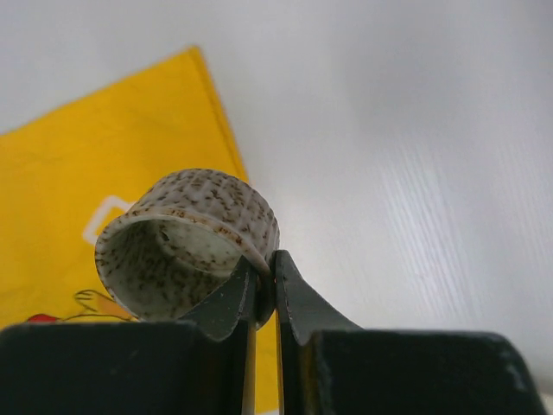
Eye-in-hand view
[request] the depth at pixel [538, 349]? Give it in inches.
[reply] 12.6
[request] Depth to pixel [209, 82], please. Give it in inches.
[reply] 13.0
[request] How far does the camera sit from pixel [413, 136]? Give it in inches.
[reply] 12.2
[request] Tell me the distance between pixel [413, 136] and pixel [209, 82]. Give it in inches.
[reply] 7.9
